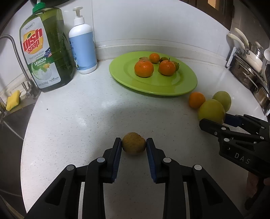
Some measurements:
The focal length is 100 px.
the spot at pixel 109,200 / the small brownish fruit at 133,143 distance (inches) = 3.0
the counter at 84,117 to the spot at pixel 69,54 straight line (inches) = 7.4
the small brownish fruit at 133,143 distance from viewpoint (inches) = 4.2
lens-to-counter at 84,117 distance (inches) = 6.2
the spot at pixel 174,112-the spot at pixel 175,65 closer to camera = spot at pixel 174,112
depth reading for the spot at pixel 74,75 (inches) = 9.6
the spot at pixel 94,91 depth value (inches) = 7.8
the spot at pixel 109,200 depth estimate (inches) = 3.5
